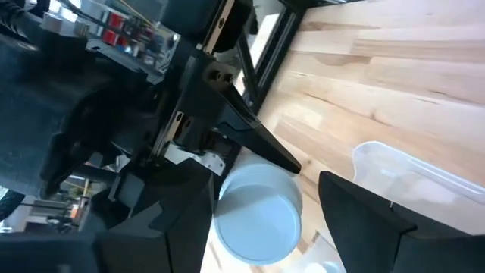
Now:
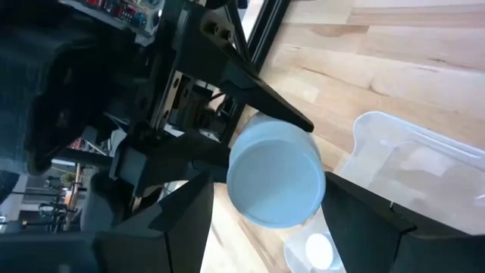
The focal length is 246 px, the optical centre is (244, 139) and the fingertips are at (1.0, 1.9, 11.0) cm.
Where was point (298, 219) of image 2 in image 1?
[282, 255]
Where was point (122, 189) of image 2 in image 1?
[118, 212]
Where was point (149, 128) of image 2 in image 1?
[150, 156]
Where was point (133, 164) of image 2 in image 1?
[132, 189]
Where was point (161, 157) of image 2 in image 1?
[157, 184]
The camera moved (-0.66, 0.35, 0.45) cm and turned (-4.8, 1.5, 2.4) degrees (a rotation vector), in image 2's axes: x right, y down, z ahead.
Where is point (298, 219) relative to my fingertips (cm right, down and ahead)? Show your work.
Same point in image 1: (282, 255)
Lens distortion: small
Corrected for the turn = (282, 255) rotated by (4.8, -1.5, -2.4) degrees = (278, 229)
Disparity in x = 278 - 298 = -20 px
Pixels from centre = 278 - 244 = 34 px
Depth = (focal length * move right - pixels from centre * move ahead) / disparity = (246 * (-0.66) - 34 * 0.45) / (-20) = (-162.36 - 15.3) / (-20) = -177.66 / (-20) = 8.9 cm
Right of the camera = (x - centre x) * depth / focal length = (298 - 244) * 8.9 / 246 = 2.0 cm
Down from the camera = (y - centre y) * depth / focal length = (219 - 139) * 8.9 / 246 = 2.9 cm
From the fingertips = (right, down, depth) - fingertips = (2.0, 2.9, 8.9) - (1.0, 1.9, 11.0) = (1.0, 1.0, -2.1) cm
Would closing now pinch that exact spot? yes
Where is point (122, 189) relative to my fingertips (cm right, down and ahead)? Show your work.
Same point in image 1: (118, 212)
Lens distortion: small
Corrected for the turn = (118, 212) rotated by (4.8, -1.5, -2.4) degrees = (115, 196)
Disparity in x = 115 - 122 = -7 px, too small to triangulate
Estimated depth ~ 14.4 cm
Right of the camera = (x - centre x) * depth / focal length = (122 - 244) * 14.4 / 246 = -7.1 cm
Down from the camera = (y - centre y) * depth / focal length = (189 - 139) * 14.4 / 246 = 2.9 cm
From the fingertips = (right, down, depth) - fingertips = (-7.1, 2.9, 14.4) - (1.0, 1.9, 11.0) = (-8.1, 1.0, 3.4) cm
Would closing now pinch that exact spot? no
